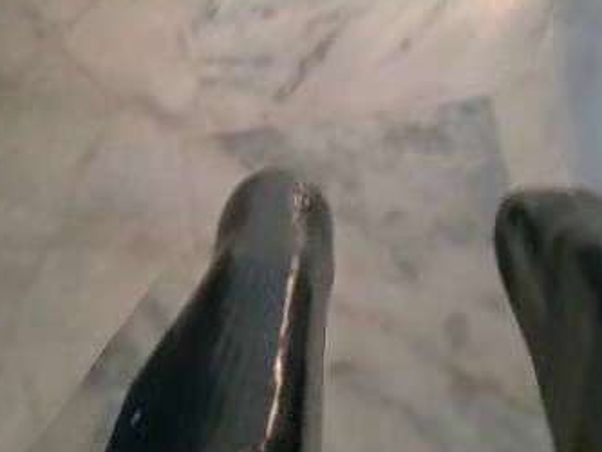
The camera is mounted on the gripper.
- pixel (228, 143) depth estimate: 27.0in.
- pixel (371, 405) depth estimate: 25.8in.
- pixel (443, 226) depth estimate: 26.9in.
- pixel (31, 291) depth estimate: 25.7in.
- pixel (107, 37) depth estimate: 27.5in.
